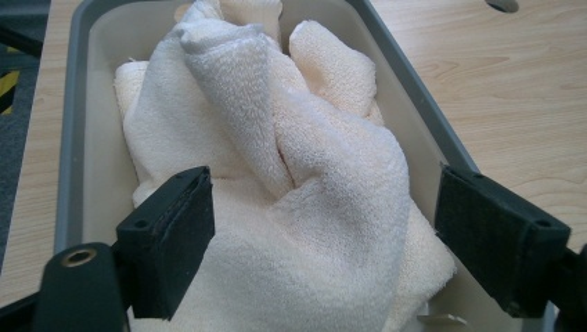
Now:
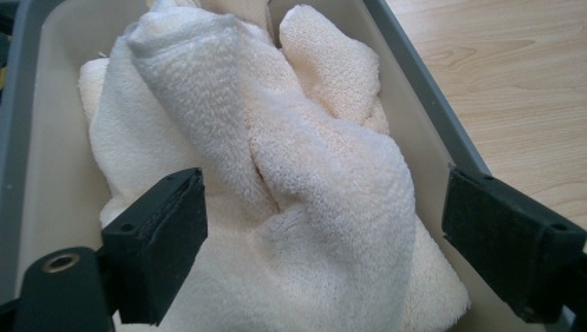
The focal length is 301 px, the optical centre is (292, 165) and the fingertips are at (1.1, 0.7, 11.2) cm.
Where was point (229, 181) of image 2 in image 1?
[257, 158]
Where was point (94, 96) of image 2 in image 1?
[128, 93]
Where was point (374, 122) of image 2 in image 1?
[372, 120]
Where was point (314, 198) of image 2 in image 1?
[328, 170]
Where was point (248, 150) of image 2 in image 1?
[273, 132]
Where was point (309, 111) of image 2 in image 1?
[320, 105]
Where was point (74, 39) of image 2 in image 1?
[112, 44]
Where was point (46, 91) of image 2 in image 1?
[93, 87]
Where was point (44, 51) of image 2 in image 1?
[91, 53]
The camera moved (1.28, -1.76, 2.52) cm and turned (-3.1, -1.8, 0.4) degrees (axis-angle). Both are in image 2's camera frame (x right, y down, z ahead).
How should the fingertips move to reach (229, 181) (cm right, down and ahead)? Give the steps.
Match in image 1: (257, 158)
Lens distortion: small
Corrected for the turn = (257, 158) rotated by (3.1, 1.8, -0.4) degrees = (266, 142)
Disparity in y = 142 - 181 = -39 px
Pixels from centre = 142 - 165 = -23 px
Depth = (focal length × move down - pixels from centre × move ahead) / disparity = (301 × (-1.76) - (-23) × 2.52) / (-39) = (-529.76 - (-57.96)) / (-39) = -471.8 / (-39) = 12.1 cm
Right of the camera = (x - centre x) × depth / focal length = (229 - 292) × 12.1 / 301 = -2.5 cm
Down from the camera = (y - centre y) × depth / focal length = (181 - 165) × 12.1 / 301 = 0.6 cm
Offset = (right, down, depth) - fingertips = (-2.5, 0.6, 12.1) - (1.1, 0.7, 11.2) = (-3.6, -0.1, 0.9) cm
Between the fingers? maybe
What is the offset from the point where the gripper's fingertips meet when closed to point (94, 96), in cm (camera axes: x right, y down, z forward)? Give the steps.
Match in image 1: (128, 93)
Lens distortion: small
Corrected for the turn = (128, 93) rotated by (3.1, 1.8, -0.4) degrees = (137, 78)
Disparity in x = 137 - 94 = 43 px
Pixels from centre = 137 - 292 = -155 px
Depth = (focal length × move right - pixels from centre × move ahead) / disparity = (301 × 1.28 - (-155) × 2.52) / 43 = (385.28 - (-390.6)) / 43 = 775.88 / 43 = 18.0 cm
Right of the camera = (x - centre x) × depth / focal length = (94 - 292) × 18.0 / 301 = -11.8 cm
Down from the camera = (y - centre y) × depth / focal length = (96 - 165) × 18.0 / 301 = -4.1 cm
Offset = (right, down, depth) - fingertips = (-11.8, -4.1, 18.0) - (1.1, 0.7, 11.2) = (-12.9, -4.8, 6.8) cm
Between the fingers? no
